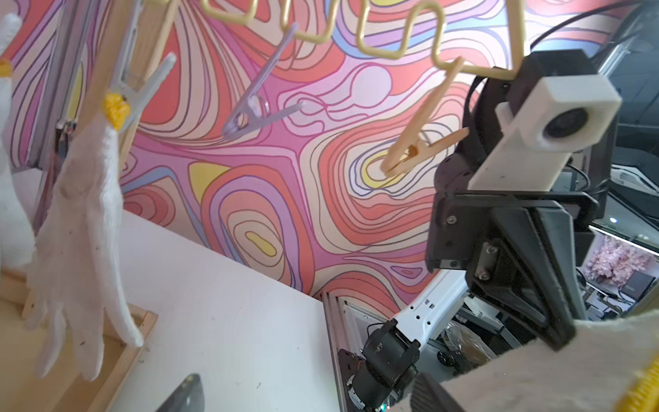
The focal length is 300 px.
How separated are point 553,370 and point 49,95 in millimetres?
856

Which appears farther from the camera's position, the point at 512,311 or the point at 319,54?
the point at 319,54

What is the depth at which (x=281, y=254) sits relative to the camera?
77.8cm

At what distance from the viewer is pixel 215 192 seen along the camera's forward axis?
709 mm

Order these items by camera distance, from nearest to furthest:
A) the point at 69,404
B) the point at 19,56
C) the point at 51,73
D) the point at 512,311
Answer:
the point at 512,311 → the point at 69,404 → the point at 19,56 → the point at 51,73

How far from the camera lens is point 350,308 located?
82.1 centimetres

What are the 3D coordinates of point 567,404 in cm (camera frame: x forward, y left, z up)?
(12.1, -9.2, -7.3)

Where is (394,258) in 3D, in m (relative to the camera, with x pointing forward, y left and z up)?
(0.825, -0.172, -0.136)

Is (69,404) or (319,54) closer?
(69,404)

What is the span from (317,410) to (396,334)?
0.570 ft

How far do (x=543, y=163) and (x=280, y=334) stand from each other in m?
0.51

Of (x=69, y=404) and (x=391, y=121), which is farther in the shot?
(x=391, y=121)

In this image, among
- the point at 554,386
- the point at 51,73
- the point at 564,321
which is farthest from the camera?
the point at 51,73

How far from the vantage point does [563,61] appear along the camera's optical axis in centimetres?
18.2

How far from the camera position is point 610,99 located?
161mm

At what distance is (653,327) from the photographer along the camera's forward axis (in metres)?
0.13

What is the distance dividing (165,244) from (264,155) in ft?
0.93

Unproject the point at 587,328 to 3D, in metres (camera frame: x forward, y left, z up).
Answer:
(0.151, -0.123, -0.055)

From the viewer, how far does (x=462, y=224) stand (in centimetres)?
22.1

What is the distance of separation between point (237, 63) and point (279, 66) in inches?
3.51

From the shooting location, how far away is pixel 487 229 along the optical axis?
0.718 feet

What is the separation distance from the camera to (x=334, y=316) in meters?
0.74

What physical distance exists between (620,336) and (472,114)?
0.670 ft
